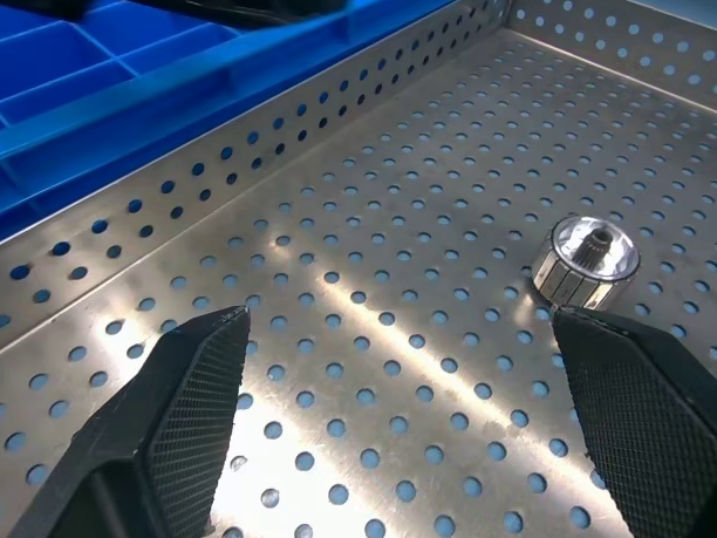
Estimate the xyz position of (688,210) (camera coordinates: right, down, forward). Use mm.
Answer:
(180, -32, 255)

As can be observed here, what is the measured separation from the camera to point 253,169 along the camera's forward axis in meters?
0.237

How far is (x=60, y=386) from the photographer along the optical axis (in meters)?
0.174

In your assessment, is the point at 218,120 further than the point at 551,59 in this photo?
No

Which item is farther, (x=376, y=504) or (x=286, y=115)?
(x=286, y=115)

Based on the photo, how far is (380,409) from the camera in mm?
179

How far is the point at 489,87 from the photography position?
0.319 m

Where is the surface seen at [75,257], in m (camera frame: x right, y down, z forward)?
(-0.115, -0.005, 0.185)

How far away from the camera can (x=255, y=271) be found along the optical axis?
0.700 ft

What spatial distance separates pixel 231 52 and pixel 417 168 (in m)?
0.115

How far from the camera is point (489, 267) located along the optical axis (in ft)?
0.736

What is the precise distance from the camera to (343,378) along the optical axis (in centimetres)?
18.6

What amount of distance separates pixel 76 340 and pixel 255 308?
73mm

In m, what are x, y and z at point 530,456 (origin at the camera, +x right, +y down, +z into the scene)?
(0.063, 0.069, 0.171)

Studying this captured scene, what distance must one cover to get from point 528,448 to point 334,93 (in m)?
0.198

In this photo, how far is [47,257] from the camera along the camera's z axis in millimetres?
175

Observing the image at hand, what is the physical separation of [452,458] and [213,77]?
0.622 ft

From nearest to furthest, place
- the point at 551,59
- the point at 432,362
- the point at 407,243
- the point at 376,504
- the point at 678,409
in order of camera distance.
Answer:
the point at 678,409
the point at 376,504
the point at 432,362
the point at 407,243
the point at 551,59

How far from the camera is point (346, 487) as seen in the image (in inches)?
6.37

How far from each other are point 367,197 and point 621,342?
0.181m

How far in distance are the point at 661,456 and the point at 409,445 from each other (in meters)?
0.114

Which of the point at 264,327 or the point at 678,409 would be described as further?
the point at 264,327

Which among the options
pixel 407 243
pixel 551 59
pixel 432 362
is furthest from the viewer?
pixel 551 59
